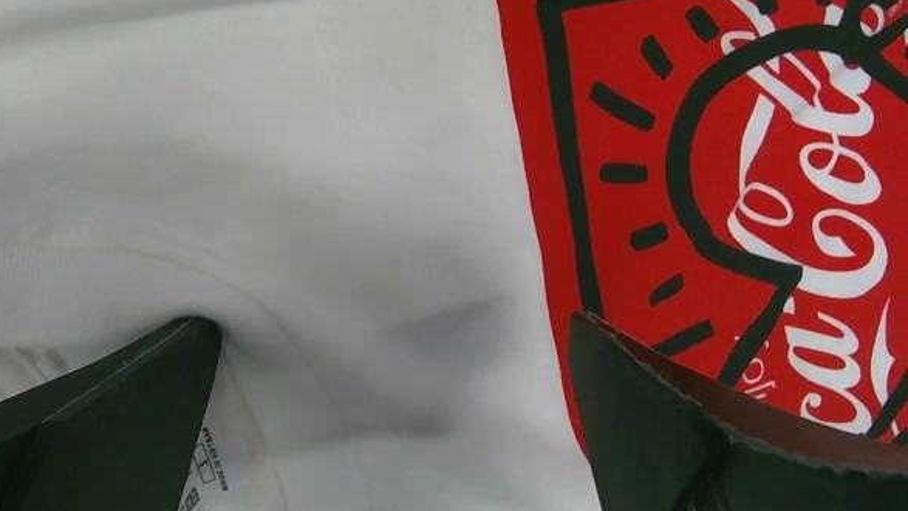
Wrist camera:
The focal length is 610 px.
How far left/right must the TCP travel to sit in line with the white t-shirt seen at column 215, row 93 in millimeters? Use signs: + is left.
41

